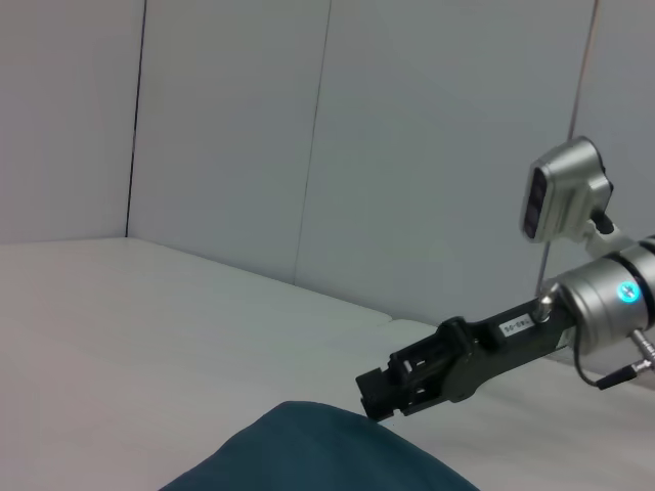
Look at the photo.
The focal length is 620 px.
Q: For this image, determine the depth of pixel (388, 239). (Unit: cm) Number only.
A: 96.1
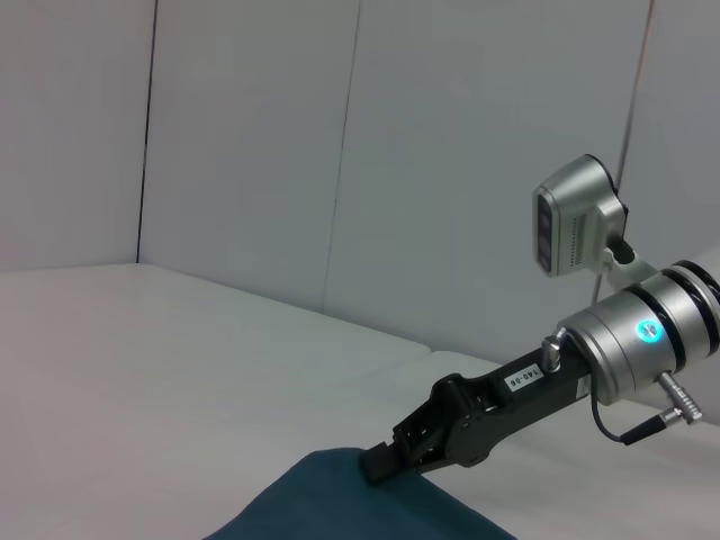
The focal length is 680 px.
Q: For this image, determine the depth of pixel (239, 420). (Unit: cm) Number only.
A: 59.7
